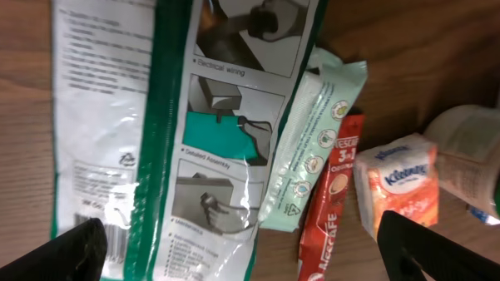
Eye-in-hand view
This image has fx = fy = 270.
Q1. Looking at the gripper, is the pale green packet at (x=328, y=91) off to its left or its right?
A1. Confirmed: right.

Q2. How far ahead of the fingertips is the pale green packet at (x=328, y=91), measured along the gripper's pointing direction?
A2. About 83 millimeters, forward only.

